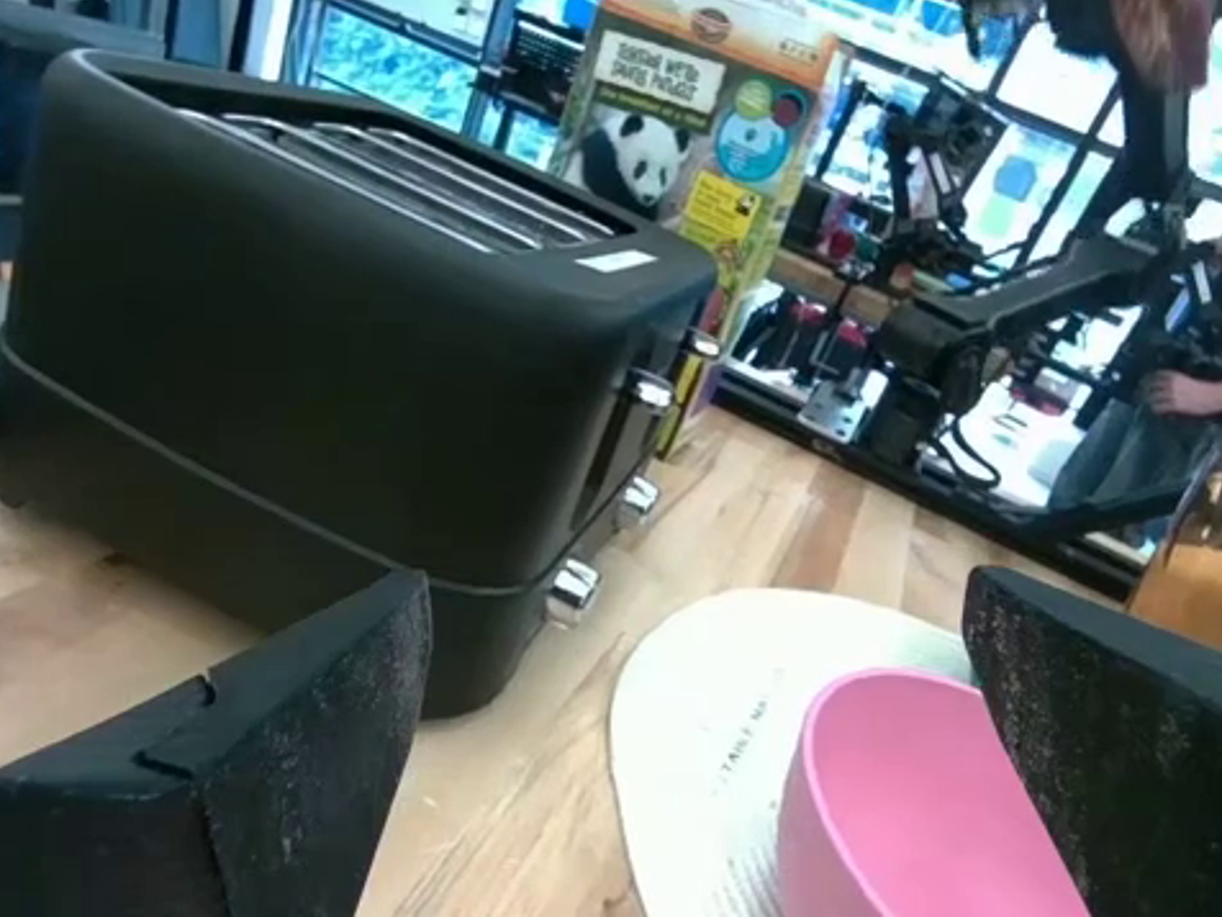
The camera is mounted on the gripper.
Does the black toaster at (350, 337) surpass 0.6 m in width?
Nope.
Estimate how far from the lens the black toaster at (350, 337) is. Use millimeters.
251 mm.
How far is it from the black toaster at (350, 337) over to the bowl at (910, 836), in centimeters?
27.0 cm.
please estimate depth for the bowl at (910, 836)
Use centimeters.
31.4 cm.
